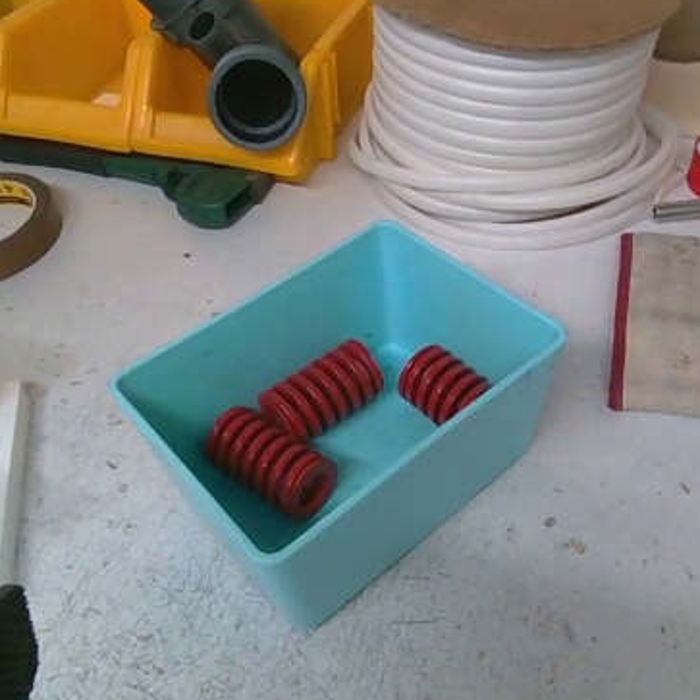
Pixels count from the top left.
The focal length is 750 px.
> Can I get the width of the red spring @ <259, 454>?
~2.6 centimeters
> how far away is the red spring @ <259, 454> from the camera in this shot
~30.6 centimeters
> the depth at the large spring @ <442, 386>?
~32.2 centimeters
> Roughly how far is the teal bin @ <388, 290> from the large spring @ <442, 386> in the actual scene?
~6.2 centimeters
